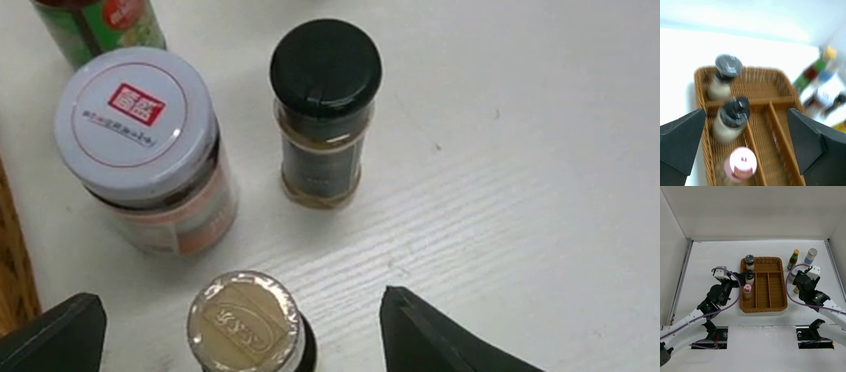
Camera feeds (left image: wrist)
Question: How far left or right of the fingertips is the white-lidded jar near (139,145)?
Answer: 4.0 centimetres left

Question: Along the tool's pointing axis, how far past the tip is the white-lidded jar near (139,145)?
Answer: 9.2 centimetres

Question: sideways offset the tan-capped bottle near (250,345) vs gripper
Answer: 0.2 centimetres right

